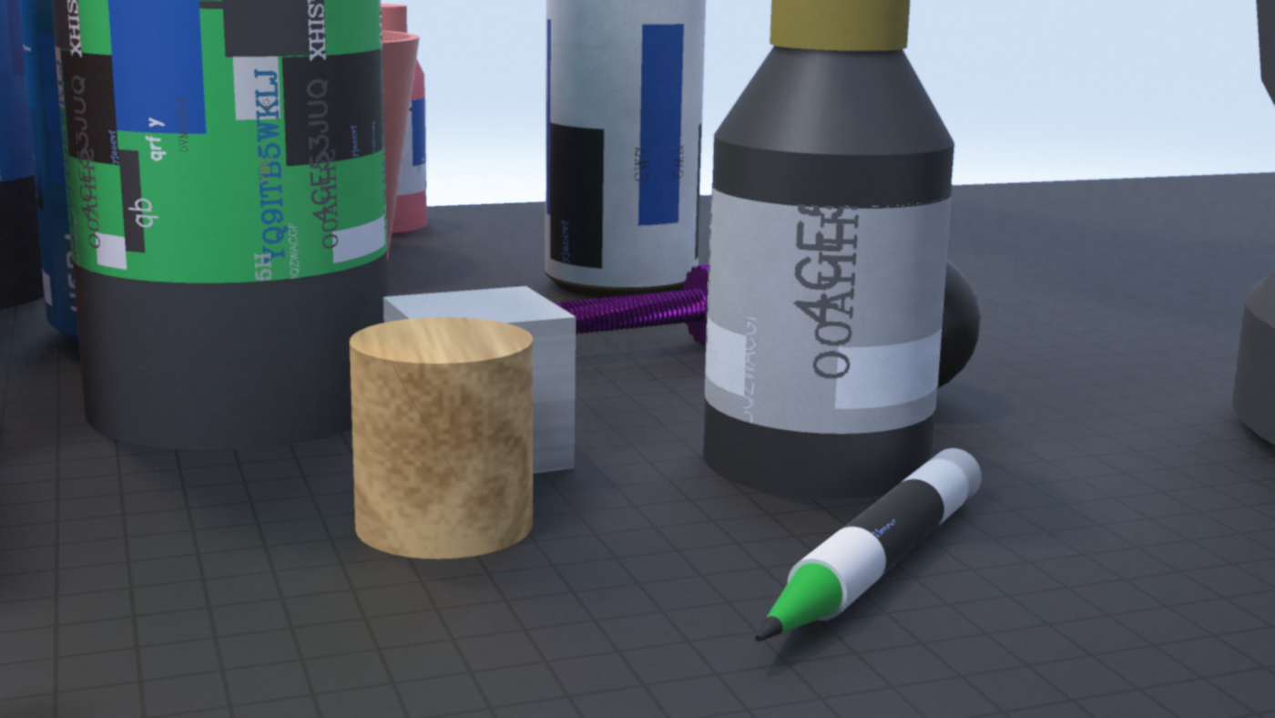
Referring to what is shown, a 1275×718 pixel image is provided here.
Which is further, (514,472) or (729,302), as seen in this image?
(729,302)

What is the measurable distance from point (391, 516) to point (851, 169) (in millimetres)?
117

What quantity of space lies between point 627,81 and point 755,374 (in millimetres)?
185

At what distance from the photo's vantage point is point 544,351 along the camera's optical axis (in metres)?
0.34

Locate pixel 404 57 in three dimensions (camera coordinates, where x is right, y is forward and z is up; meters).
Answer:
(-0.081, 0.537, 0.105)

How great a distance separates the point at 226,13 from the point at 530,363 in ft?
0.35

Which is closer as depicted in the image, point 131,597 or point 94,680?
point 94,680

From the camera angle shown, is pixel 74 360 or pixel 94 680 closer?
pixel 94 680

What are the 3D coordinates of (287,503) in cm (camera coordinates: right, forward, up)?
(-7.5, 32.9, -3.1)

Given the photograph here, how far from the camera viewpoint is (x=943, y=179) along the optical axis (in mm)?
331

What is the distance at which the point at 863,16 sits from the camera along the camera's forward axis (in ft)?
1.06

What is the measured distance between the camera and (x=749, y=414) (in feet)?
1.11

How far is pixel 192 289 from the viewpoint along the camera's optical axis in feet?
1.15

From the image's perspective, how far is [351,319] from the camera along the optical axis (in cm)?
37.2

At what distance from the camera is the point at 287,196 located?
0.35 m

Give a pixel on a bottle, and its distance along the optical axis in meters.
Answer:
[827,259], 0.324 meters

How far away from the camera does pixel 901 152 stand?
0.32 metres
